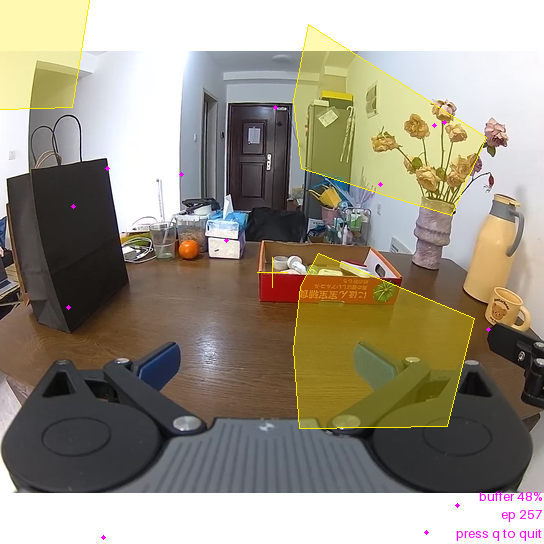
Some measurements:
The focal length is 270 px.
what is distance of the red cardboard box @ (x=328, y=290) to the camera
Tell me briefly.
Estimated at 58.7 cm.
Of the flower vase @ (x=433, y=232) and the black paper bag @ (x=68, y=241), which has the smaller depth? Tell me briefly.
It's the black paper bag.
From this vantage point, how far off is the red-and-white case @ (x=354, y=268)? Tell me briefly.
The depth is 59.9 cm.
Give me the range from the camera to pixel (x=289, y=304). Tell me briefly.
It's 59.5 cm away.
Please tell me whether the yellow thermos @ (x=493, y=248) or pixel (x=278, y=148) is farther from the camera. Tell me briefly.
Pixel (x=278, y=148).
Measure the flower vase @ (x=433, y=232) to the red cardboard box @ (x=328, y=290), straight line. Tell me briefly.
Just about 48.9 cm.
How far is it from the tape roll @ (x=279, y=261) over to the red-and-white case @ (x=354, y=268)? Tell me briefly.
23.3 cm or so.
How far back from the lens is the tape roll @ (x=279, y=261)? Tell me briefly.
The tape roll @ (x=279, y=261) sits about 76.0 cm away.
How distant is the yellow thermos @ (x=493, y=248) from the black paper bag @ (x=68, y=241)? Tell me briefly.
Around 102.7 cm, point to point.
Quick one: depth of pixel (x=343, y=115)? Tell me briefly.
Roughly 287.1 cm from the viewpoint.
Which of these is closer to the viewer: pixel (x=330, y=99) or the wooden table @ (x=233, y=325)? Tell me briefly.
The wooden table @ (x=233, y=325).
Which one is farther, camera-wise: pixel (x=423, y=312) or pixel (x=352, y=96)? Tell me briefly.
I think pixel (x=352, y=96).
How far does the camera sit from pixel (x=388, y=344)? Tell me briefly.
It's about 46.9 cm away.
